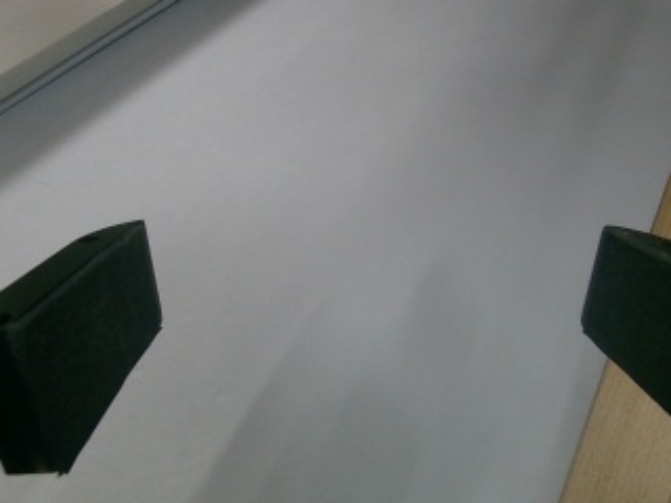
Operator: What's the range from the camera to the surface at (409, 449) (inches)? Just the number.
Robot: 5.0
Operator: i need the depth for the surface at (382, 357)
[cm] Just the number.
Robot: 14.3
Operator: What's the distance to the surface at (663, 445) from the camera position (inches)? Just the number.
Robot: 5.0
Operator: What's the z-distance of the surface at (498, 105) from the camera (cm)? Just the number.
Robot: 21.0
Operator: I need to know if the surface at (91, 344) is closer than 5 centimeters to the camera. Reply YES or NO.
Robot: NO.
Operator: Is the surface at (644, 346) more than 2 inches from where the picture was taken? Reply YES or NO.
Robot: YES.
